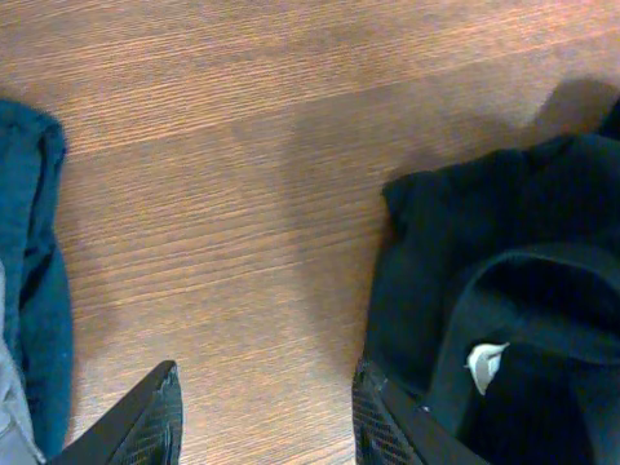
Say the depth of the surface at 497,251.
0.289 m
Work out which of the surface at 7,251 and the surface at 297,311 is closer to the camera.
The surface at 7,251
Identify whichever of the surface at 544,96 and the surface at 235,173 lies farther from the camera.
The surface at 544,96
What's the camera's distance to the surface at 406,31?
0.300 m
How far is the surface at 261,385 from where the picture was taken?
0.293 m
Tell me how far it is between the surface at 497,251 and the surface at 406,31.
0.163 m
